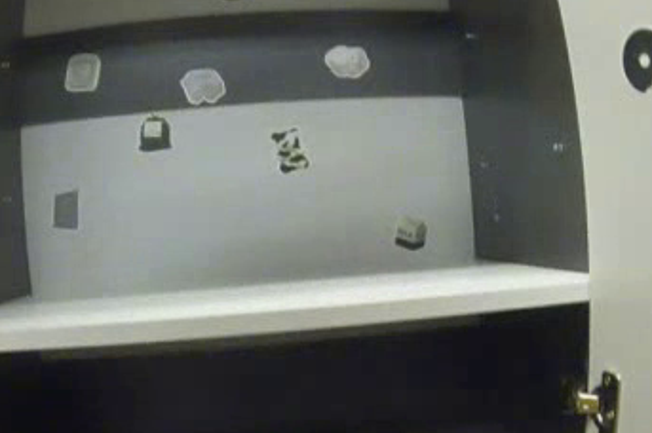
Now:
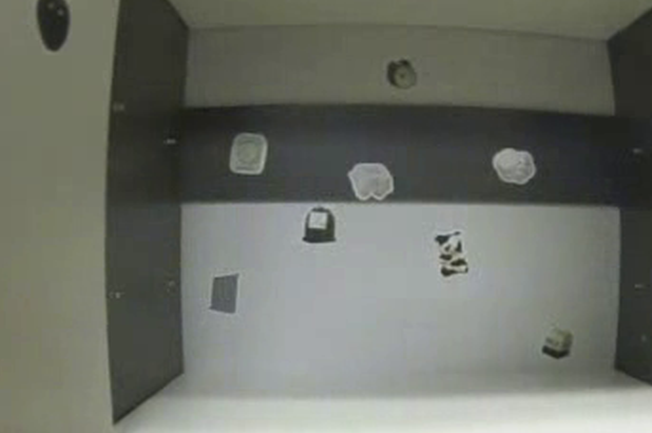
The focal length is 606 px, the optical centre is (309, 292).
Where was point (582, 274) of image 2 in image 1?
[429, 163]
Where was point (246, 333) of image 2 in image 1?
[89, 246]
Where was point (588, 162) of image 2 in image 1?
[425, 55]
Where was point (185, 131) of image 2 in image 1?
[22, 59]
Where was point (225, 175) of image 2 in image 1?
[61, 96]
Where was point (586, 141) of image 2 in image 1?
[421, 36]
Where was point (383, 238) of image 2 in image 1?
[218, 141]
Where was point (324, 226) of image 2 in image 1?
[159, 134]
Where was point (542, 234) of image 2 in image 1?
[382, 126]
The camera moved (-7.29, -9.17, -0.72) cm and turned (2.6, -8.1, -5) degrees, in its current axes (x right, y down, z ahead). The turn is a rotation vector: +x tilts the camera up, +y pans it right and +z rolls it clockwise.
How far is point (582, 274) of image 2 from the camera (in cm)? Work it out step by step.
In image 1: (429, 163)
Lens distortion: too large to triangulate
Estimated depth ≈ 64.4 cm
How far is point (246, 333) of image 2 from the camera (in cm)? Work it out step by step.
In image 1: (89, 246)
Lens distortion: too large to triangulate
Estimated depth ≈ 66.2 cm
